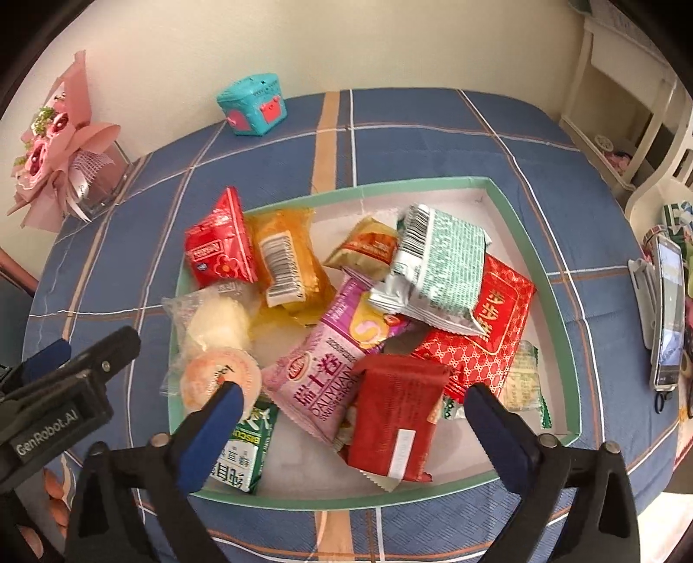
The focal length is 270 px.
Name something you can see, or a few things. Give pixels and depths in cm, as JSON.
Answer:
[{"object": "red packet", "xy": [396, 428], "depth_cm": 11.9}, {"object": "silver-green pack", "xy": [437, 264], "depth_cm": 13.2}, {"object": "green-rimmed box", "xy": [525, 249], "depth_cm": 18.1}, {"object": "yellow cake", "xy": [289, 260], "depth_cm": 16.7}, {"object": "pink Swiss roll bag", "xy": [321, 373], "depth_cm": 13.9}]

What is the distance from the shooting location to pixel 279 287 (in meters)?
0.16

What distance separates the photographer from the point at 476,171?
0.24 meters

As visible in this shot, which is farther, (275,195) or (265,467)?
(275,195)

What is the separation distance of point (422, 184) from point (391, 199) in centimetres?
3.1

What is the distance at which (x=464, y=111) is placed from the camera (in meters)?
0.30

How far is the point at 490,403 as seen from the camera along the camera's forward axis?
8.2cm

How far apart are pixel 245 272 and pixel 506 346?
184 millimetres

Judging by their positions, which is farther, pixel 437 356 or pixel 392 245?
pixel 392 245

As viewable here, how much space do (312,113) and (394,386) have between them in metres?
0.40

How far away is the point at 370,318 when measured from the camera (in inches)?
5.93

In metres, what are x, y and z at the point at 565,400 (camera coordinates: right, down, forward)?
(0.155, 0.070, 0.138)

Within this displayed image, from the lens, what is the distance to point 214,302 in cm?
16.6

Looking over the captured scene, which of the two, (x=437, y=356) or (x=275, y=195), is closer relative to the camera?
(x=437, y=356)

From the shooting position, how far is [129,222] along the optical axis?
0.29 m

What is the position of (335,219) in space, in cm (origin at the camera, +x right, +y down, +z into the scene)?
(-1.4, -7.7, 23.4)

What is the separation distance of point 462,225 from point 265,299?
0.432ft

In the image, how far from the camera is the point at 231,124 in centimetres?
31.2
